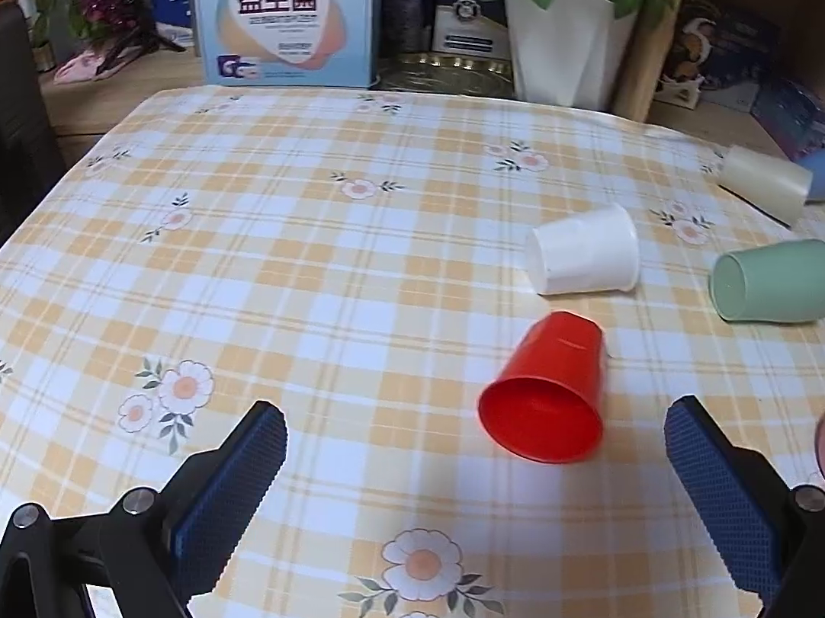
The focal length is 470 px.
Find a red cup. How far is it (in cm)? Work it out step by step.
Location: (541, 408)
Endpoints: (539, 461), (541, 319)
Span in the image = sqrt((541 - 539)**2 + (461 - 319)**2) = 142 px
Real span ~ 8.0 cm
Distance from the camera = focal length * real span / span in the image = 470 * 8.0 / 142 = 26.5 cm
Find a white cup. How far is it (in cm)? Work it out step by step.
Location: (592, 251)
Endpoints: (580, 214), (584, 292)
Span in the image = sqrt((584 - 580)**2 + (292 - 214)**2) = 78 px
Real span ~ 5.4 cm
Distance from the camera = focal length * real span / span in the image = 470 * 5.4 / 78 = 32.5 cm
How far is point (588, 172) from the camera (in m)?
0.470
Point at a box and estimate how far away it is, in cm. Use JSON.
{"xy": [287, 3], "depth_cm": 53.2}
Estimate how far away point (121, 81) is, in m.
0.637
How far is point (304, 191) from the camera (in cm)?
39.1
